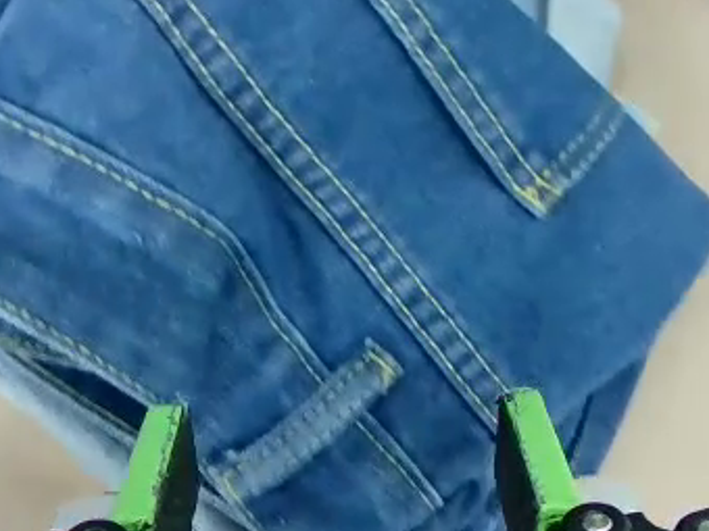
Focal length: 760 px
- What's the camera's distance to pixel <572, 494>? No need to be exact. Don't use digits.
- one hundred fourteen millimetres
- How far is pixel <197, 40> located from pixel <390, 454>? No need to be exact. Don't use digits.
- one hundred sixteen millimetres
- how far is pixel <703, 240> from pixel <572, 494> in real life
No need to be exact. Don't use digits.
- one hundred thirty-nine millimetres
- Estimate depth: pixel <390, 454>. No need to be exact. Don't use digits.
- one hundred ninety-seven millimetres
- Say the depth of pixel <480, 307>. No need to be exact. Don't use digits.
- two hundred four millimetres
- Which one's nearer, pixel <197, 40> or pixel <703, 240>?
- pixel <197, 40>
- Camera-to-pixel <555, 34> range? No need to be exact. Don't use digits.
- two hundred forty-three millimetres
